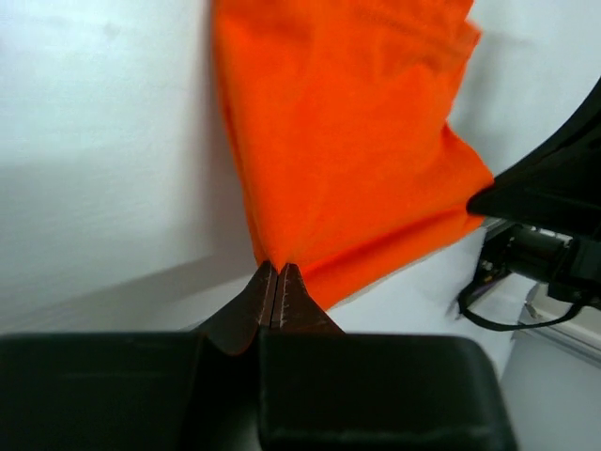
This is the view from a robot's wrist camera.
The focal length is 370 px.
### What's the distance from my viewpoint to the spot at 463,38 in millimetres?
244

### For my depth test, please say which of the spot at 321,138 and the spot at 14,276 is the farther object.
spot at 321,138

### Depth reading at the spot at 520,195 in millimetres?
254

### Compare the spot at 504,66 with the spot at 583,45: which one is closer to the camera?
spot at 504,66

### For this image, determine the depth of the spot at 392,372. Use millimetres.
32

### How far is the spot at 392,372 to the spot at 583,45 in millimetres?
566

### What's the straight distance from the spot at 14,276 over to the spot at 504,66 in millimetres?
367

